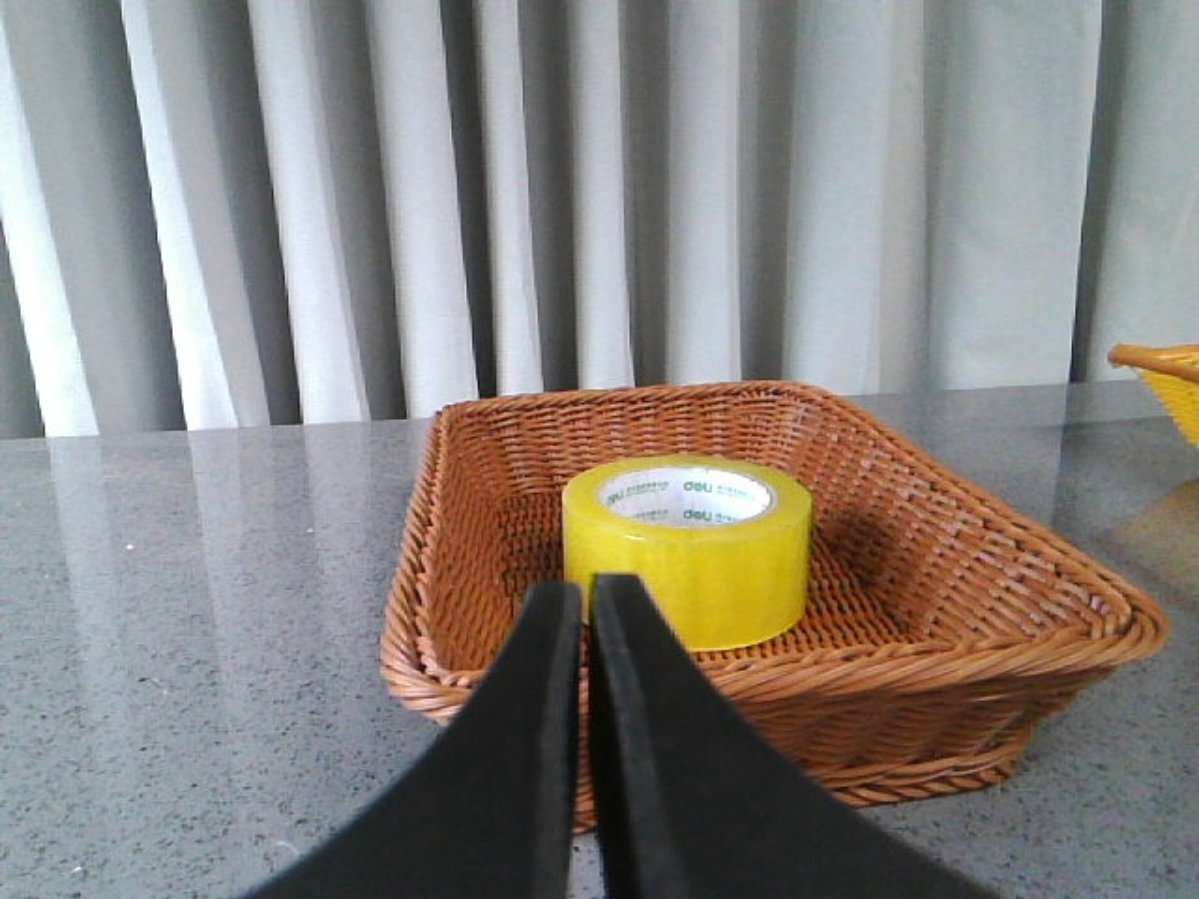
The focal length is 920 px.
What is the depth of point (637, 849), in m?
0.07
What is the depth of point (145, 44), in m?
0.65
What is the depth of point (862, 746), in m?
0.29
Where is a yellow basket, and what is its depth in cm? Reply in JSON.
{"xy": [1168, 369], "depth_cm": 57.1}
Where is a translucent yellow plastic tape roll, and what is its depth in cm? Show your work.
Location: (714, 532)
Opposite edges: (564, 552), (808, 552)
Apparent span = 808 - 564 = 244 px
Actual span ≈ 10.4 cm
Depth = focal length * actual span / apparent span = 920 * 10.4 / 244 = 39.2 cm
